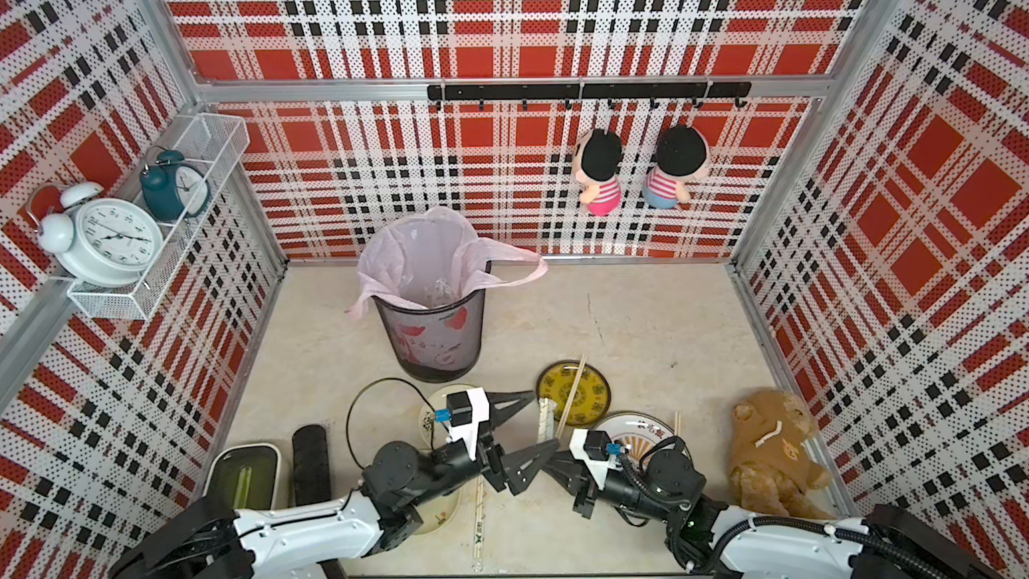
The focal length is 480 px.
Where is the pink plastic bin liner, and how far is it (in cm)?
(435, 256), 96.0 cm
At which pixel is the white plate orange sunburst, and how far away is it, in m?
(636, 431), 0.934 m
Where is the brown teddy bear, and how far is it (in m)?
(772, 470), 0.796 m
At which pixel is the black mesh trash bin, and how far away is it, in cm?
(431, 344), 88.8 cm
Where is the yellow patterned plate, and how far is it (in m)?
(591, 401), 0.983 m
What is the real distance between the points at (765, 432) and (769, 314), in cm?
42.6
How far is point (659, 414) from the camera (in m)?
0.96
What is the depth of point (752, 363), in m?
1.04
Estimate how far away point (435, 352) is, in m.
0.91
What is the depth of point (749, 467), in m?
0.81
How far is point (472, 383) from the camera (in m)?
1.01
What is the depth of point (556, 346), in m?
1.08
